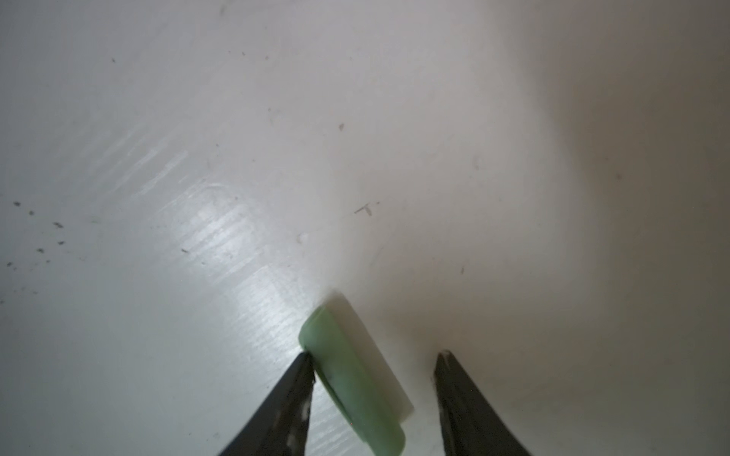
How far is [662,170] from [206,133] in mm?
161

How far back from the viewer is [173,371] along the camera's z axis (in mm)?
107

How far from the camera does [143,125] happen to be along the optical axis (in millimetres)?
95

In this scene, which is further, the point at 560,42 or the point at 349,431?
the point at 349,431

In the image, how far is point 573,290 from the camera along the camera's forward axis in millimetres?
94

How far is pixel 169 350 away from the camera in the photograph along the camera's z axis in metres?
0.105

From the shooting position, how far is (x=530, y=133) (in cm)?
8.8

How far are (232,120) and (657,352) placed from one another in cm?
17.6

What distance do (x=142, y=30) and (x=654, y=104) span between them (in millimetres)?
178

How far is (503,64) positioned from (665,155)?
0.062m

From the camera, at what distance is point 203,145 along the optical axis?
0.094 m

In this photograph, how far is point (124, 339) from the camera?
10.6cm

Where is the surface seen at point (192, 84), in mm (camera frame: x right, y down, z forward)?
(-65, -46, 92)

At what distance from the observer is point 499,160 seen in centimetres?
9.0

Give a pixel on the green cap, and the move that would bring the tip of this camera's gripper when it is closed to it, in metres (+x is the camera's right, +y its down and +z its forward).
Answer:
(348,367), offset (-0.009, 0.000, 0.001)

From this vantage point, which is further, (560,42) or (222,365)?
(222,365)

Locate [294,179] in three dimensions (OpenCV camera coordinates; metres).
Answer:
(-0.029, -0.015, 0.094)
